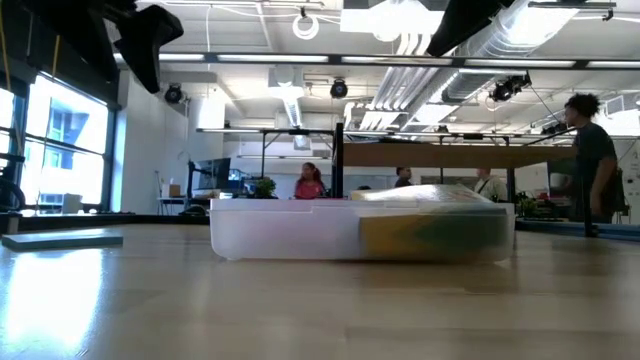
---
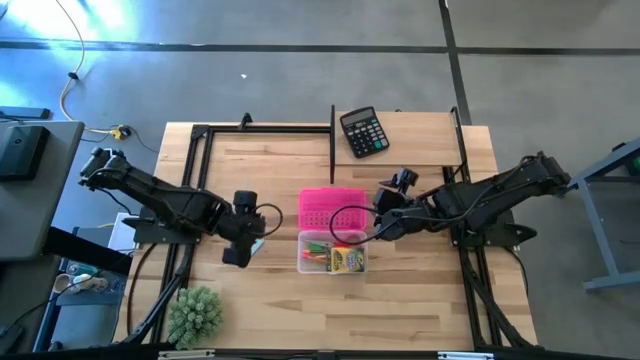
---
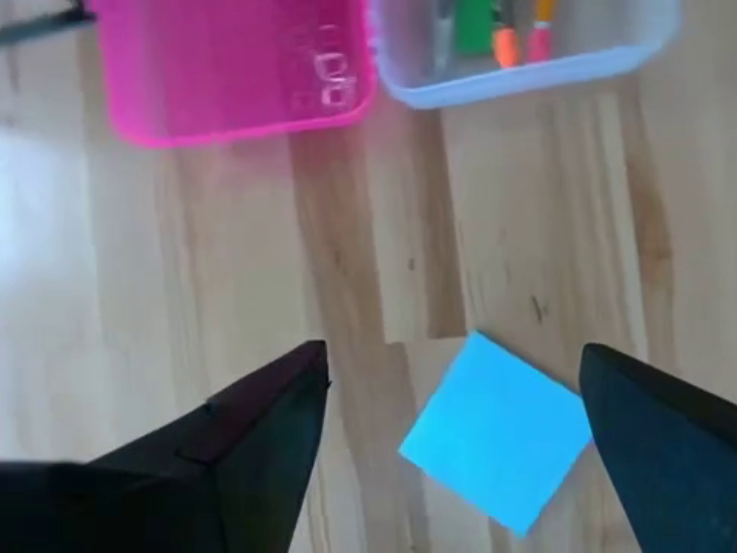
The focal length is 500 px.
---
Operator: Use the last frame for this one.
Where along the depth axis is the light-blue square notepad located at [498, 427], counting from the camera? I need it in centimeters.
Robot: 25.2
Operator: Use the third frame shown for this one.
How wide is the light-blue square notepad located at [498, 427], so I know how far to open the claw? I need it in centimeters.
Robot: 7.7
